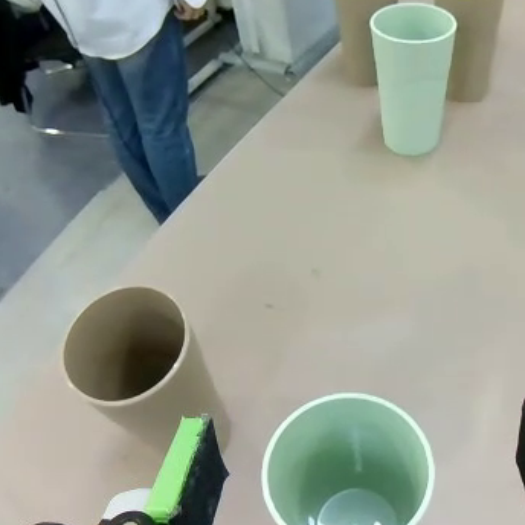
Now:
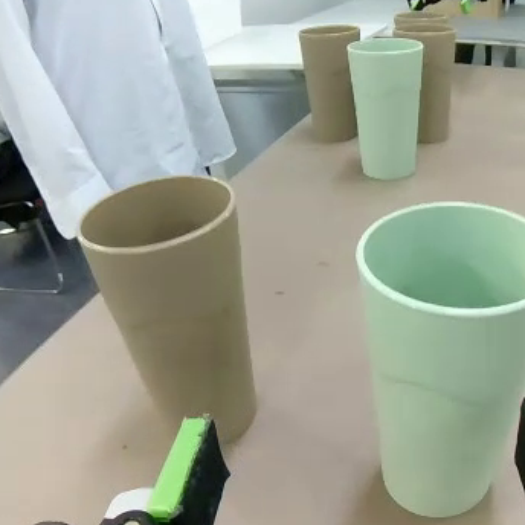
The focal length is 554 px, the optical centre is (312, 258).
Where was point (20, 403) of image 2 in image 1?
[43, 398]
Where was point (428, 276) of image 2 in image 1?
[348, 433]
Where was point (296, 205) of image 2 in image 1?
[307, 181]
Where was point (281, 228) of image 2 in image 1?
[286, 214]
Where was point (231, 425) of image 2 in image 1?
hidden
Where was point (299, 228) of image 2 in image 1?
[304, 217]
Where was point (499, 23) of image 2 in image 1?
out of view
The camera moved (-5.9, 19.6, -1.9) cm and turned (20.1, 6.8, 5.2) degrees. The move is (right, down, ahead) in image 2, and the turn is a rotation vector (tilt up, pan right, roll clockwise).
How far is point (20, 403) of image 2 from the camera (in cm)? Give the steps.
Same point in image 1: (43, 398)
Lens distortion: too large to triangulate
Estimated depth: about 38.8 cm
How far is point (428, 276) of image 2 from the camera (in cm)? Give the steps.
Same point in image 1: (348, 433)
Lens distortion: too large to triangulate
Estimated depth: about 28.2 cm
